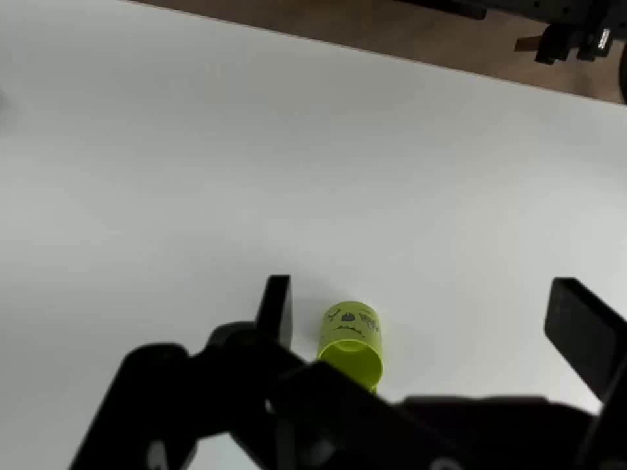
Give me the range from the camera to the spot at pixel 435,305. Estimated at 659 millimeters.
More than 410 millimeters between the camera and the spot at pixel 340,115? yes
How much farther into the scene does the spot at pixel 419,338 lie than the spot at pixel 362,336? That's about 96 millimeters.
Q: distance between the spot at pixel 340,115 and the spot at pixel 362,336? Around 270 millimeters, point to point.
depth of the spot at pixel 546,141 It's roughly 564 millimeters from the lens.
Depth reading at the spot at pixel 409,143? It's roughly 581 millimeters from the lens.
